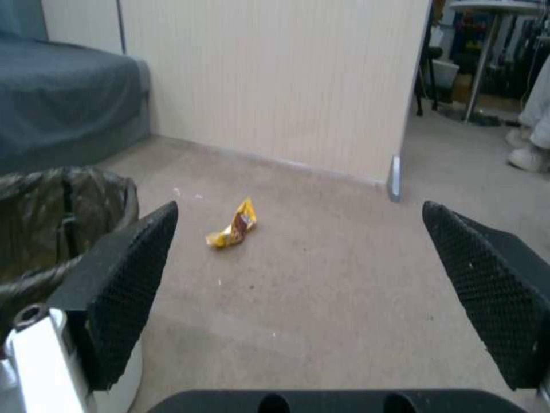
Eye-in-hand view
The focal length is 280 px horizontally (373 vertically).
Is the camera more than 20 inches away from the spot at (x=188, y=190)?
yep
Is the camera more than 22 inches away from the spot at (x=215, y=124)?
yep
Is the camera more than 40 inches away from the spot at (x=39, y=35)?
yep
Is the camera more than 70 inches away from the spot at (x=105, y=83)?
nope
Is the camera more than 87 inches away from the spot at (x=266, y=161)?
nope
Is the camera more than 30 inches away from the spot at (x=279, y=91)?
yep
